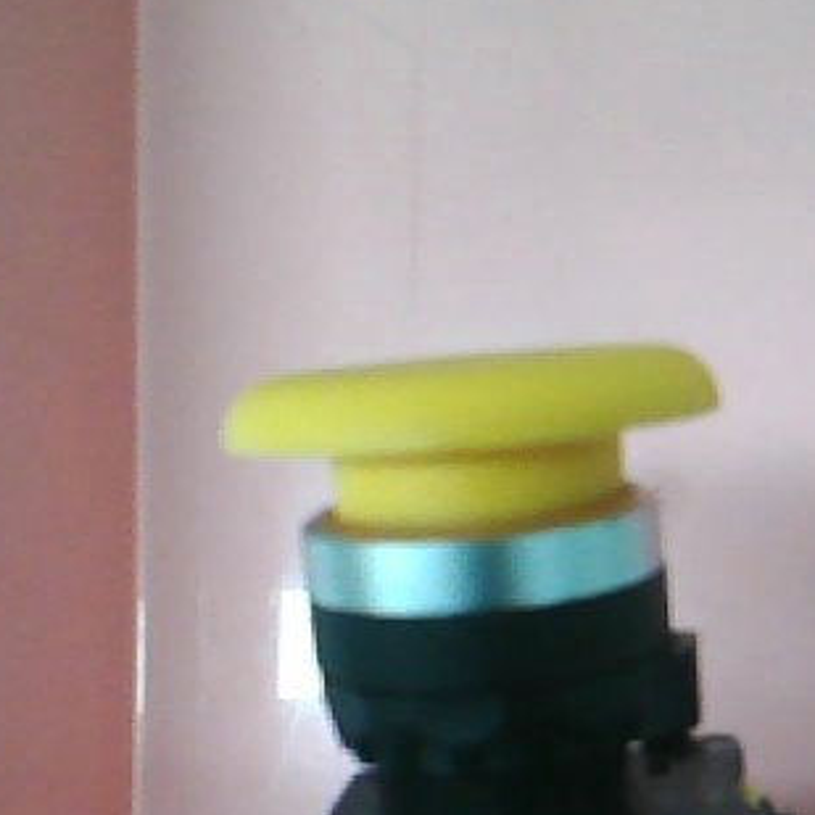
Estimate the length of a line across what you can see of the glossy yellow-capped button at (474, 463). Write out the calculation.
Physical span ≈ 1.2 cm
Edges: (465, 357), (480, 530)
Apparent span = sqrt((480 - 465)^2 + (530 - 357)^2) = 174 px
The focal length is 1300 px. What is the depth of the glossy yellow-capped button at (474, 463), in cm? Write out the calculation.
Distance = focal length * physical span / apparent span = 1300 * 1.2 / 174 = 9.0 cm
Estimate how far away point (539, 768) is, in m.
0.095
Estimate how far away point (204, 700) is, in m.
0.270
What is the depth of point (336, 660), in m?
0.096
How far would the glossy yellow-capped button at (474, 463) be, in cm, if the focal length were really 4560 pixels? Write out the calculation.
Distance = focal length * physical span / apparent span = 4560 * 1.2 / 174 = 31.4 cm
